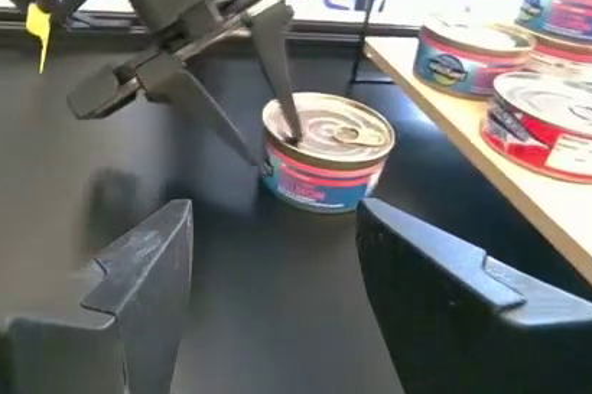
For a two-finger grasp, how wide is the salmon can near <322, 168>? -> 7.2 cm
What's the depth of the blue-labelled tin near <579, 7> in this frame? -> 34.5 cm
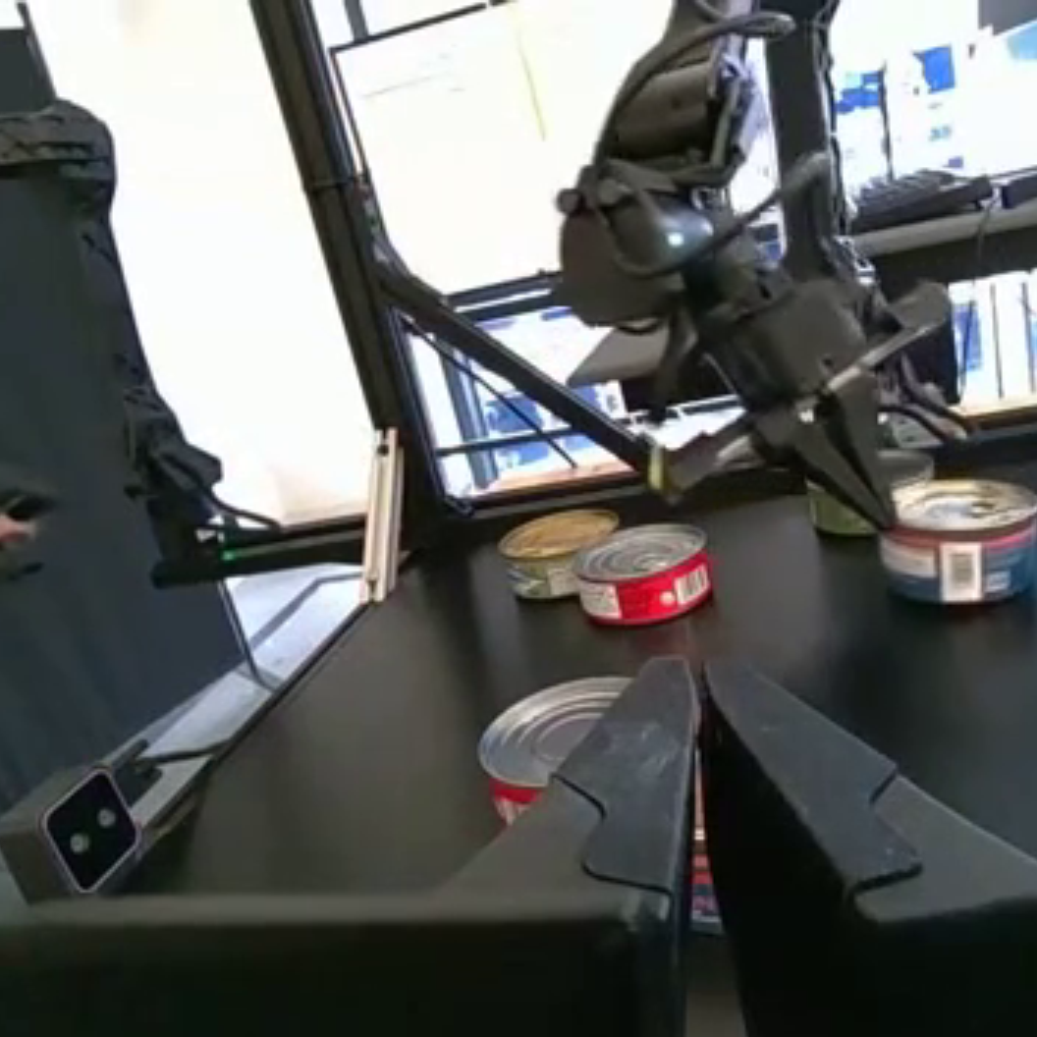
For a two-finger grasp, how wide is the red-labelled tin near <643, 573>? -> 7.7 cm
What's the depth of the red-labelled tin near <643, 573> in this frame? -> 56.2 cm
